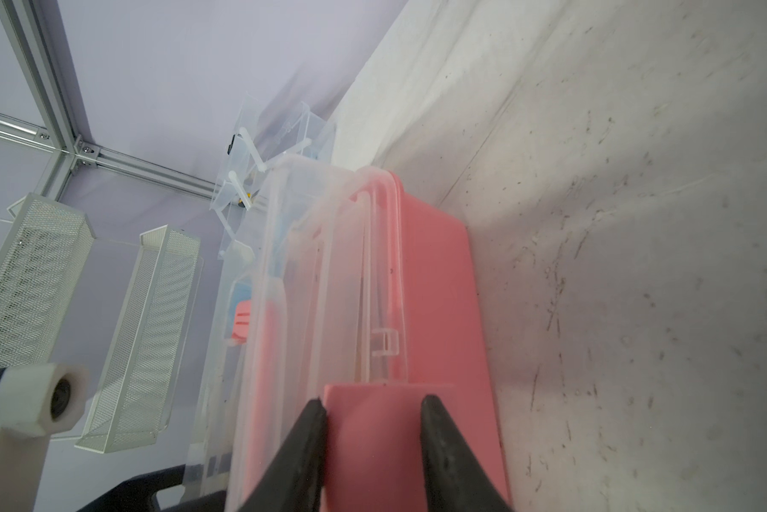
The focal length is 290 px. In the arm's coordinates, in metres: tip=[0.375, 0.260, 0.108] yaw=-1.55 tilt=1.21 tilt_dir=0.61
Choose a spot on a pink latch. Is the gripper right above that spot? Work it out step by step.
Pink latch: at (378, 443)
Where the gripper would land: (371, 414)
Error right in the image: about 0.009 m
Error up in the image: about -0.006 m
Image right, in the arm's axes = (cos(yaw), sin(yaw)) = (cos(-1.55), sin(-1.55)) = (0.021, -1.000)
Image up, in the arm's axes = (-sin(yaw), cos(yaw)) = (1.000, 0.021)
Move = error right * image right + error up * image up = 0.009 * (0.021, -1.000) + (-0.006) * (1.000, 0.021) = (-0.006, -0.009) m
New position = tip + move = (0.375, 0.260) + (-0.006, -0.009) = (0.369, 0.251) m
Distance to move = sqrt((-0.006)^2 + (-0.009)^2) = 0.011 m
Lined up (within 0.02 m)? 0.011 < 0.02, so yes
